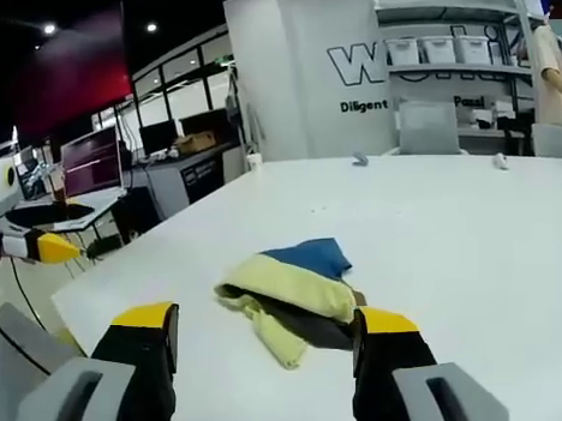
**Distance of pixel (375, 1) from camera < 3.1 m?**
yep

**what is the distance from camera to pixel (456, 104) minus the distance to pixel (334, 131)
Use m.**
roughly -0.74 m

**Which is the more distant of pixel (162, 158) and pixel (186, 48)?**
pixel (186, 48)

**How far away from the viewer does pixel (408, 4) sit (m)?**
roughly 1.41 m

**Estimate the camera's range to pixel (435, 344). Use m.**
roughly 0.25 m

